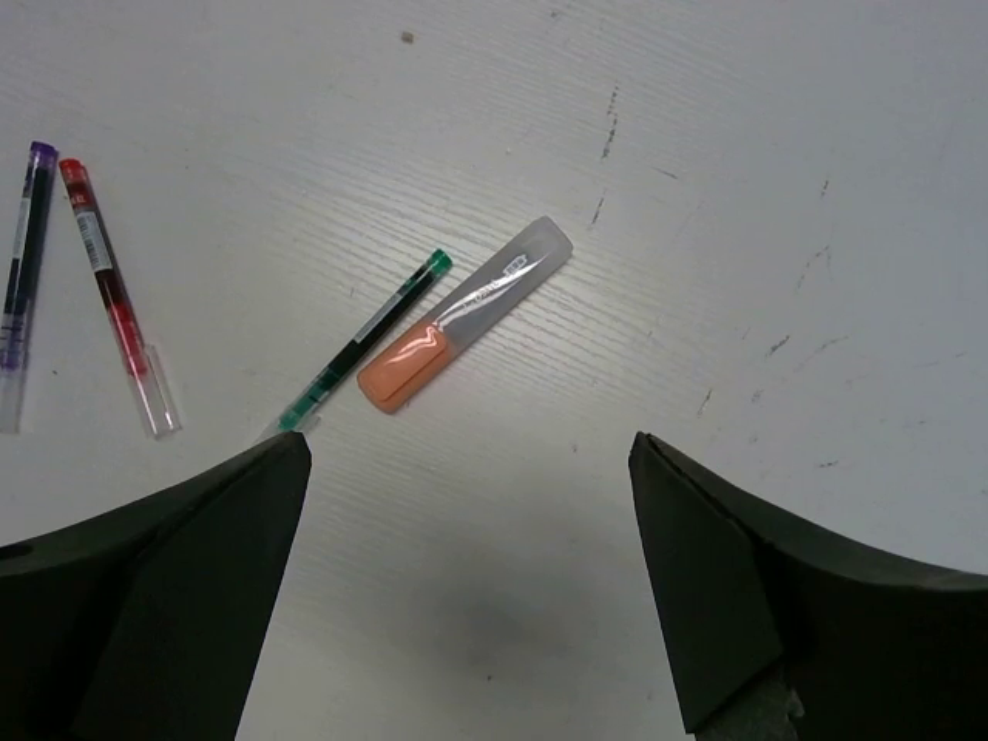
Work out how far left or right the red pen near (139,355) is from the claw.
Left by 6.5 inches.
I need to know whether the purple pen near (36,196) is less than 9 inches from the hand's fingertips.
No.
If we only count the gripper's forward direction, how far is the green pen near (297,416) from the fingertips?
About 3.3 inches.
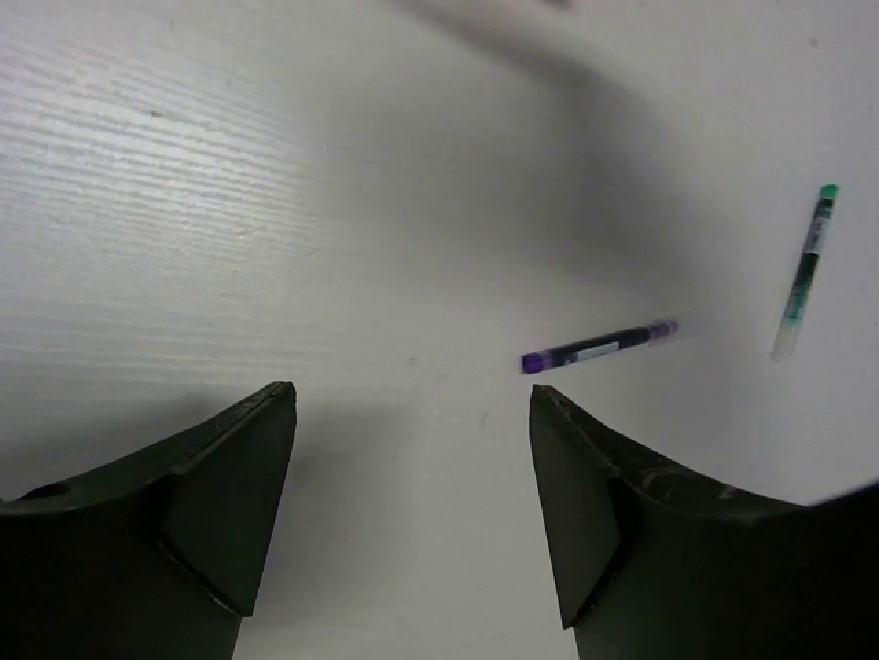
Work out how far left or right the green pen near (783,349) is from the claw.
Right by 10.6 inches.
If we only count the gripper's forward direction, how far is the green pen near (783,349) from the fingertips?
About 6.5 inches.
